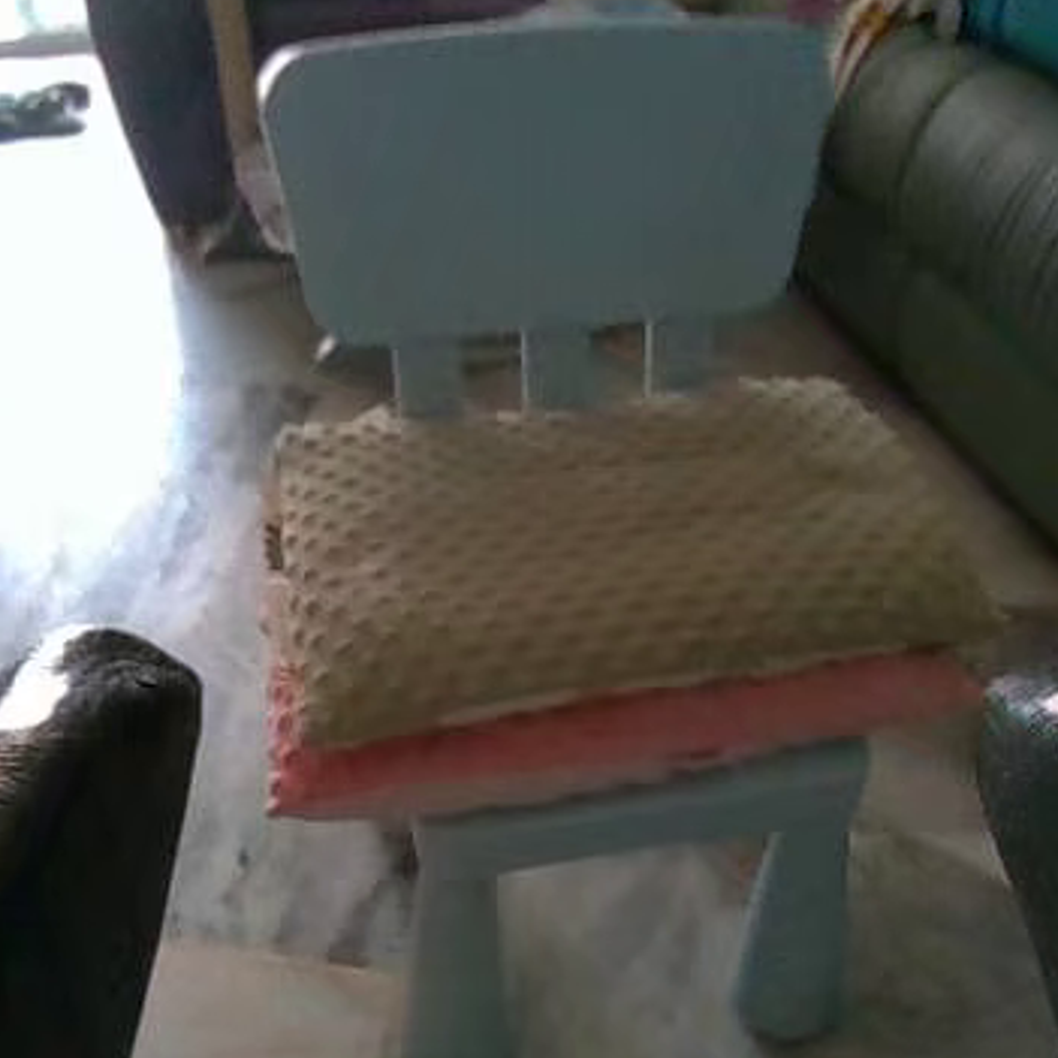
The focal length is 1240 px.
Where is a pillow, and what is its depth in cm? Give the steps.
Location: (486, 565)
Edge pixels: (287, 591), (923, 485)
Span in the image = √((923 − 287)² + (591 − 485)²) = 645 px
True span ≈ 41.3 cm
Depth = focal length × true span ÷ span in the image = 1240 × 41.3 ÷ 645 = 79.4 cm
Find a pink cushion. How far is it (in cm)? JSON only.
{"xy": [649, 736], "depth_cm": 71.4}
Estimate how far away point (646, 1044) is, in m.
0.962
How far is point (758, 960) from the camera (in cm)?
93.1
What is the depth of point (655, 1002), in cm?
98.9
